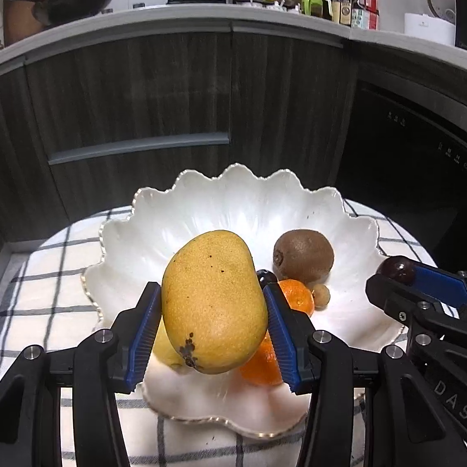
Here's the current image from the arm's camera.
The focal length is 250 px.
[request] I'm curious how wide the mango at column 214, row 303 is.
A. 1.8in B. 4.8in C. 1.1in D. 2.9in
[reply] A. 1.8in
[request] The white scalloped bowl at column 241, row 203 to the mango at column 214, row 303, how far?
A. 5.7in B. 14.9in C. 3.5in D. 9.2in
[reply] D. 9.2in
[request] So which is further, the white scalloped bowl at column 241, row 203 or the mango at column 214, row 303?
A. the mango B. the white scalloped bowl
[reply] B. the white scalloped bowl
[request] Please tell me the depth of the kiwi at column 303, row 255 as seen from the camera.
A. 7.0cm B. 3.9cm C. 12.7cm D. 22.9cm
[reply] D. 22.9cm
